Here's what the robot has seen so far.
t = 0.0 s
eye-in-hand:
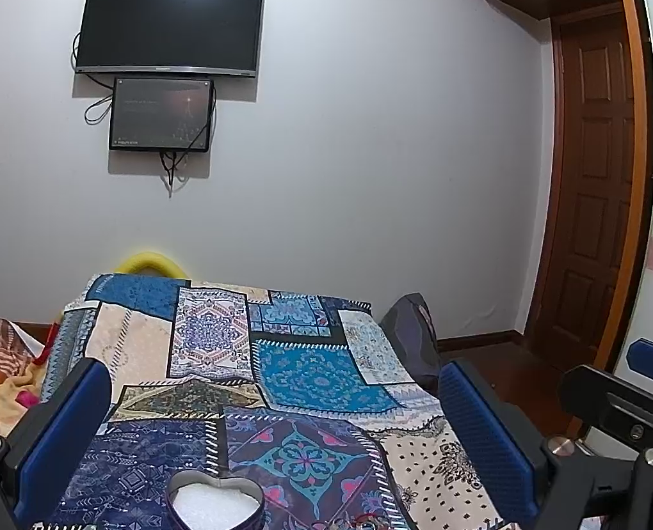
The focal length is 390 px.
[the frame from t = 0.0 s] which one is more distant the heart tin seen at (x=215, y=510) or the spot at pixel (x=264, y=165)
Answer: The spot at pixel (x=264, y=165)
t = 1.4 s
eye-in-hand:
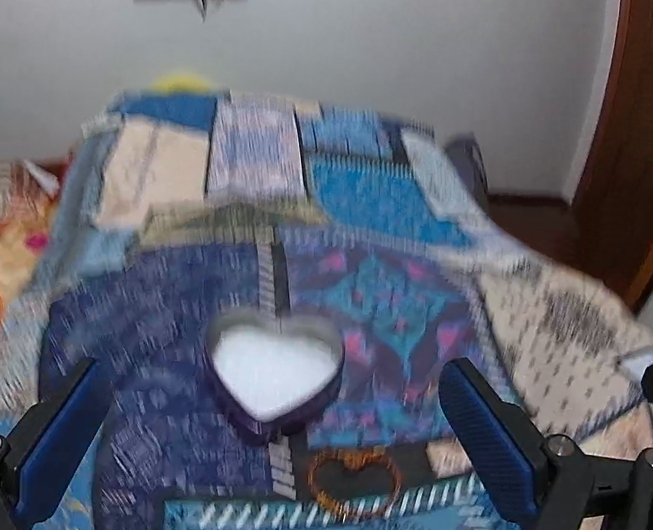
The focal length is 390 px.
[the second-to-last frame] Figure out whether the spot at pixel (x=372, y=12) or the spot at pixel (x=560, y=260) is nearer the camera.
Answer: The spot at pixel (x=372, y=12)
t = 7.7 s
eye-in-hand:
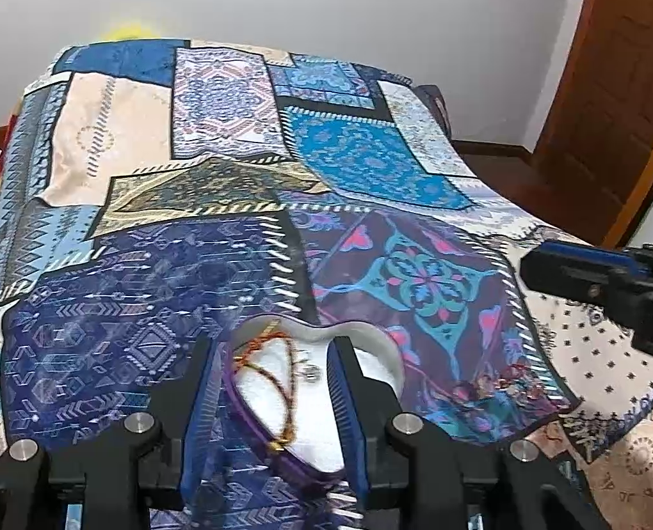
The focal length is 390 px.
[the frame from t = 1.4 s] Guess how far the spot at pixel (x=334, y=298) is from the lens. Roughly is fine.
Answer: 0.3 m
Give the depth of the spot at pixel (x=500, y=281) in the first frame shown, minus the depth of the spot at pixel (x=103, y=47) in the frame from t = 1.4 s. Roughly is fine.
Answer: 1.1 m
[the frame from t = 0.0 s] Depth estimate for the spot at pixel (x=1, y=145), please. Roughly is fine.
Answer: 1.2 m
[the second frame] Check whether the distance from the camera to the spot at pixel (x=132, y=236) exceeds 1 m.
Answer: Nope
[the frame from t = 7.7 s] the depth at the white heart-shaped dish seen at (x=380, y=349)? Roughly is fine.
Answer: 0.2 m
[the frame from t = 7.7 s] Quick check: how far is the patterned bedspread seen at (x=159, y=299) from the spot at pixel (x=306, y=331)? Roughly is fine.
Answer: 0.1 m
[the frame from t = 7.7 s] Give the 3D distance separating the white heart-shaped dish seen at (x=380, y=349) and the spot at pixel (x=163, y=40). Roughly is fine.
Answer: 0.7 m
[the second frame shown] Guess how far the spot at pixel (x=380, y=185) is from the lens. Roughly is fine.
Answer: 0.7 m
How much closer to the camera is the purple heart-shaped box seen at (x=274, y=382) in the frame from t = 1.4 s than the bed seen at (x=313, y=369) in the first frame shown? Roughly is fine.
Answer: 0.6 m
